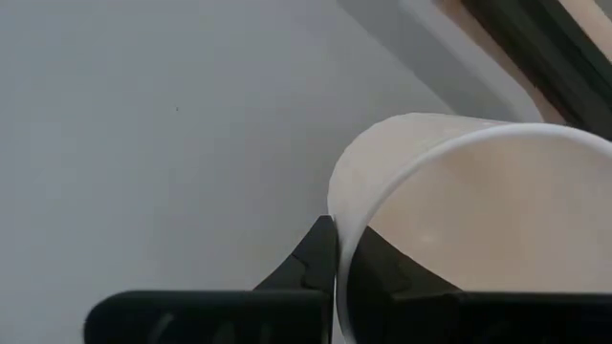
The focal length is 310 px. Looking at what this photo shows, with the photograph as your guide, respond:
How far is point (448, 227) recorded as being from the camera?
14.8 cm

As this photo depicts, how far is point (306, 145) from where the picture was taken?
16.8 cm

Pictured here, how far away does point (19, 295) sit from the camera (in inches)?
7.62

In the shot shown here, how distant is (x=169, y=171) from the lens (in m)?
0.176

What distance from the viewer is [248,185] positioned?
0.575ft

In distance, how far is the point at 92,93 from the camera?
16.7 cm

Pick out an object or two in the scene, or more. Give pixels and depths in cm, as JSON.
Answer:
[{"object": "cup", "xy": [478, 210], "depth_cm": 14.0}]

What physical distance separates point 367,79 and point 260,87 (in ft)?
0.185

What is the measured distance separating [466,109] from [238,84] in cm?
11.8

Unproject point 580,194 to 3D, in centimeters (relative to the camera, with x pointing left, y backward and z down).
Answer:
(-9.3, -10.5, 0.7)

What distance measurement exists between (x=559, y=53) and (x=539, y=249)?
8.9cm

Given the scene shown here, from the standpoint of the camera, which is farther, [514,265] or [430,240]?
[430,240]

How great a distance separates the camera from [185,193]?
0.178 metres

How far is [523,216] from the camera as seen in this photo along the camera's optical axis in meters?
0.124

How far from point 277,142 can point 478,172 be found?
0.099m

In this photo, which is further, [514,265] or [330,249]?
[514,265]

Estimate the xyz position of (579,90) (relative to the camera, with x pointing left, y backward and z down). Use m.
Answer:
(-0.124, -0.141, -0.038)

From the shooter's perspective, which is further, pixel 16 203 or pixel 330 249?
pixel 16 203
